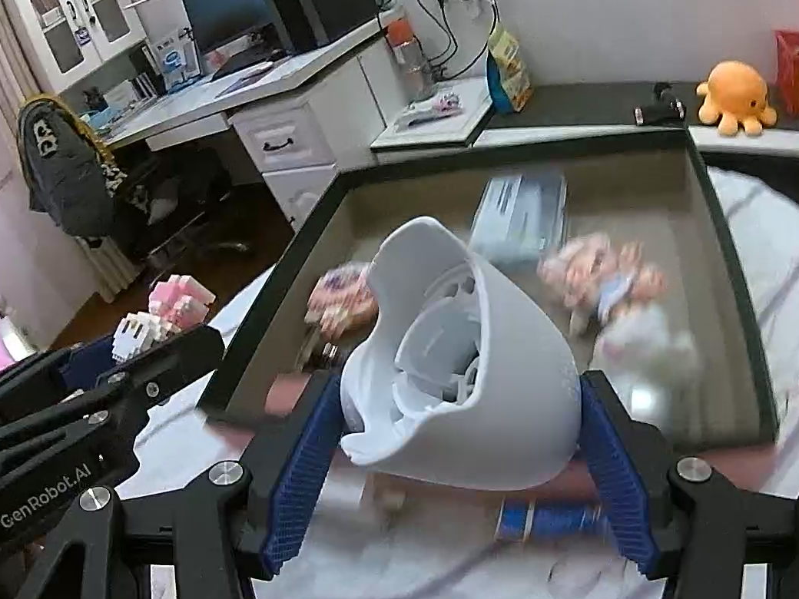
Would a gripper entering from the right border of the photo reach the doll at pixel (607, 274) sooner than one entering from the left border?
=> yes
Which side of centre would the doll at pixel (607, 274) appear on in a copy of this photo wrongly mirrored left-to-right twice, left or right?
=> right
